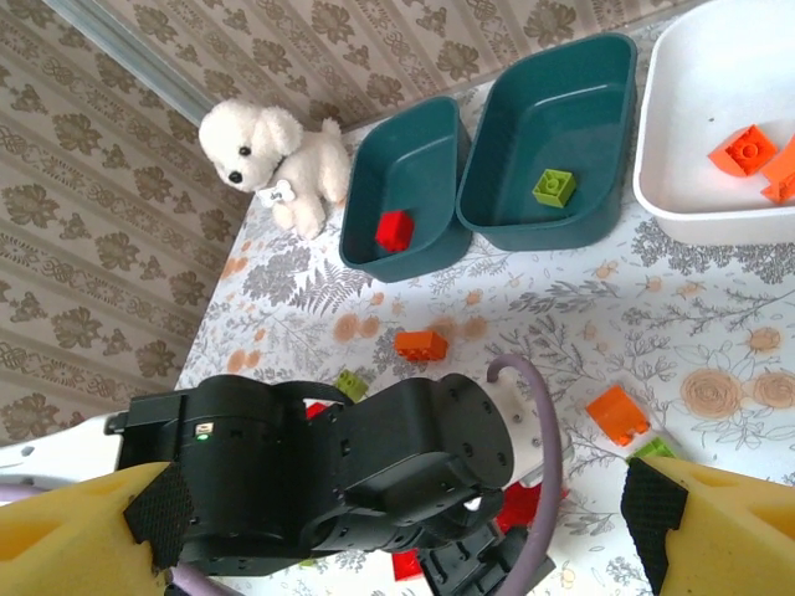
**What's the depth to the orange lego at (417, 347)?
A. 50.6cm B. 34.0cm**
A

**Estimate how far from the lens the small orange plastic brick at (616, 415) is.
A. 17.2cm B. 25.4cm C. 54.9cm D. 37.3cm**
D

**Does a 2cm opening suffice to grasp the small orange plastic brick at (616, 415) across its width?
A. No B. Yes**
A

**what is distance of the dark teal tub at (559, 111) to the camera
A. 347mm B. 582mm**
B

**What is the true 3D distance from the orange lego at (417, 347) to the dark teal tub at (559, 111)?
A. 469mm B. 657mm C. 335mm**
C

